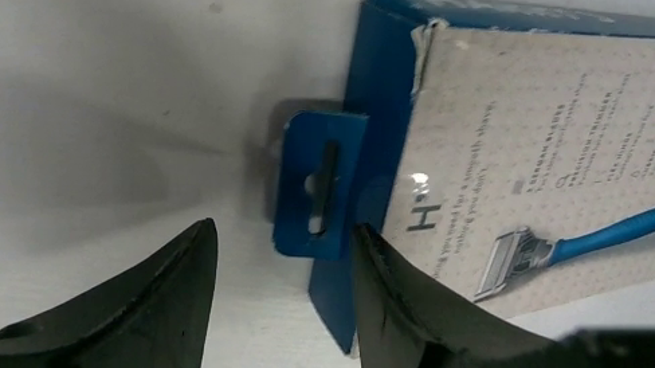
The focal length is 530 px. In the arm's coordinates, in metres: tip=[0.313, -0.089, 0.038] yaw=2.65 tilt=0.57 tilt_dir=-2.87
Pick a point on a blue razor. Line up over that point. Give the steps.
Blue razor: pixel (518, 251)
Where the gripper would land: (256, 189)
Gap right in the image ≈ 0.084 m
Gap up in the image ≈ -0.027 m
Image right, in the arm's axes = (cos(yaw), sin(yaw)) = (cos(2.65), sin(2.65)) = (-0.882, 0.472)
Image up, in the arm's axes = (-sin(yaw), cos(yaw)) = (-0.472, -0.882)
Move = gap right × image right + gap up × image up = 0.084 × (-0.882, 0.472) + (-0.027) × (-0.472, -0.882) = (-0.061, 0.063) m
Target = tip + move = (0.313, -0.089) + (-0.061, 0.063) = (0.252, -0.026) m
Distance to move = √((-0.061)² + 0.063²) = 0.088 m
Lined up before the move (within 0.02 m)? 0.088 ≥ 0.02, so no
